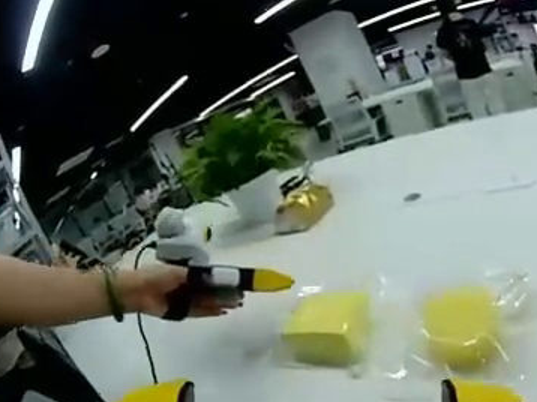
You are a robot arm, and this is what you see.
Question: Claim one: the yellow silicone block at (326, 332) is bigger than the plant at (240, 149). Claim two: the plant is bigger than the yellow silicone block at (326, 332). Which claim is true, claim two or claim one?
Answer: claim two

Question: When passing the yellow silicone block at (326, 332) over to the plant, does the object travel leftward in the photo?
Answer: yes

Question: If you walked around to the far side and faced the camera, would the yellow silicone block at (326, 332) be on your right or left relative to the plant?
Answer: left

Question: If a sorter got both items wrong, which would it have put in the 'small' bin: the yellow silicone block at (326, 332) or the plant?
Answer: the plant

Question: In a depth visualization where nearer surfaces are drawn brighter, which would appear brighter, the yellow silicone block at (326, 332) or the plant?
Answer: the yellow silicone block

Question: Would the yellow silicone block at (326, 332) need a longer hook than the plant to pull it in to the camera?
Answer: no

